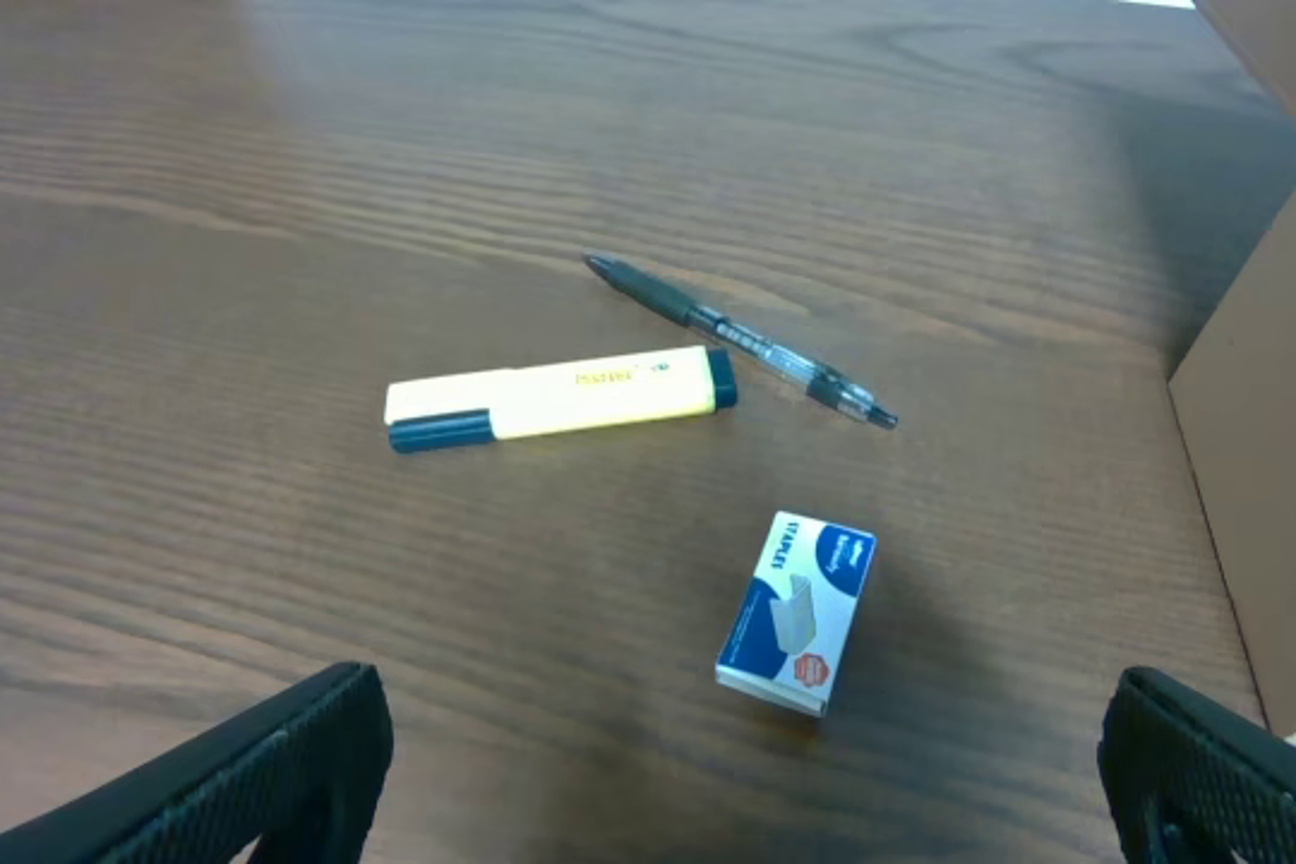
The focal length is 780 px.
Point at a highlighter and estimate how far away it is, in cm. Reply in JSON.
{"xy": [502, 404], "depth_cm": 25.9}
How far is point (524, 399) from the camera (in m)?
0.260
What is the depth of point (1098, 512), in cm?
25.5
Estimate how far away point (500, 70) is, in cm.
42.6
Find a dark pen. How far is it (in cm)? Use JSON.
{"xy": [826, 385], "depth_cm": 27.9}
